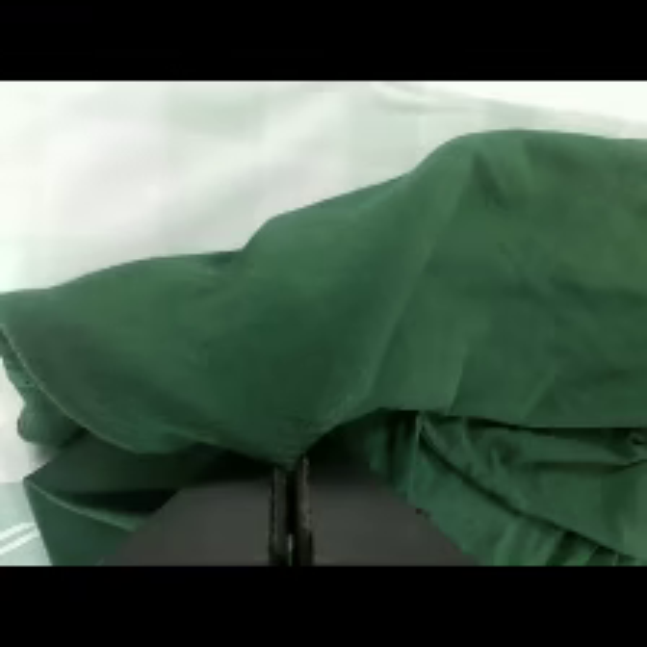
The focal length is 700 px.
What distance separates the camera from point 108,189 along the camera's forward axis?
8.91 inches

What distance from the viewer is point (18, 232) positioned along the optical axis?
0.697 feet

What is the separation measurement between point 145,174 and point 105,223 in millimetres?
22

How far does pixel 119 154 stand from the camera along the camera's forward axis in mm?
227

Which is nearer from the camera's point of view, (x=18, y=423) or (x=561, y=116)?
(x=18, y=423)

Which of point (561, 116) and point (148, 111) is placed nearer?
point (148, 111)

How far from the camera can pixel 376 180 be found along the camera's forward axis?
0.289 metres

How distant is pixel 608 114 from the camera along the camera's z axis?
37.3 cm

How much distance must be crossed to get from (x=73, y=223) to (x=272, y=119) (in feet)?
0.275

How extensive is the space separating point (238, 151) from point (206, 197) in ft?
0.069

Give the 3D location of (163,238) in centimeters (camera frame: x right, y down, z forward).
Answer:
(-4.8, -3.3, 23.9)

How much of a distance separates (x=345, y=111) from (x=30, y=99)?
120 millimetres

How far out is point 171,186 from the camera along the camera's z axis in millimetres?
239

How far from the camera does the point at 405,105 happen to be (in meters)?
0.292

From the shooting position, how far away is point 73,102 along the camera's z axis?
216mm

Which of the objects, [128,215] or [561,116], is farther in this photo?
[561,116]

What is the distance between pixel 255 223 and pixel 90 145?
0.215ft

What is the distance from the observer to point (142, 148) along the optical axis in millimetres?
231

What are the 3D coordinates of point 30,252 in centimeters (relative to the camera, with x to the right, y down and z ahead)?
(-8.4, -2.5, 21.5)

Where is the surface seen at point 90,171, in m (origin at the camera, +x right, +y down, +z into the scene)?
(-0.067, -0.052, 0.222)

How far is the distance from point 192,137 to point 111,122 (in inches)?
1.13
